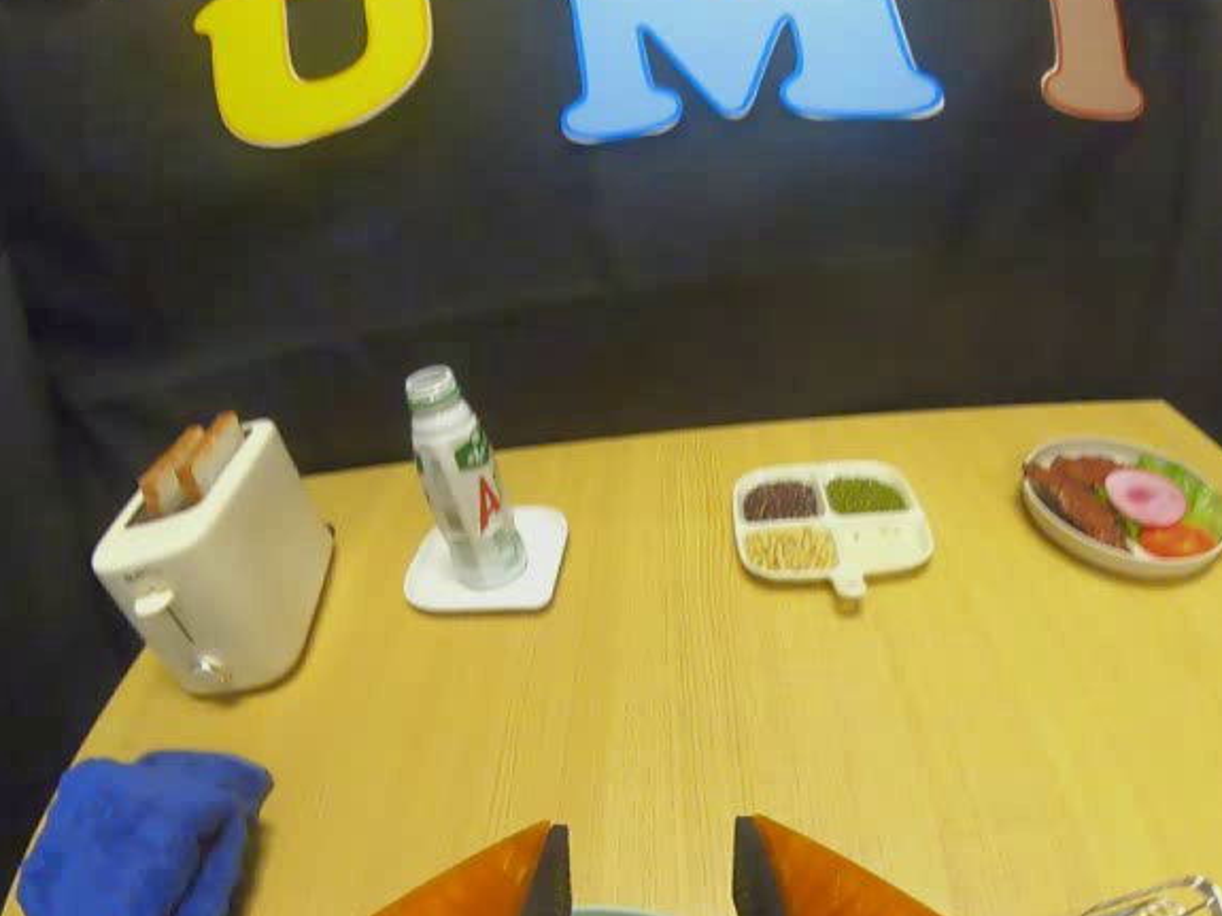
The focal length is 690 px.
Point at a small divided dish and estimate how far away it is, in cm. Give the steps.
Location: (804, 543)
Edge pixels: (734, 531), (929, 531)
Span in pixels = 929 − 734 = 195 px
True span ≈ 15.5 cm
Distance from the camera = focal length × true span ÷ span in pixels = 690 × 15.5 ÷ 195 = 54.8 cm
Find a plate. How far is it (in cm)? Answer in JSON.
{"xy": [1155, 568], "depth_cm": 41.9}
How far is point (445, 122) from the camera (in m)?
0.457
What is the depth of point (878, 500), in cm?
54.1
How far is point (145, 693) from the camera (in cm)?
44.0
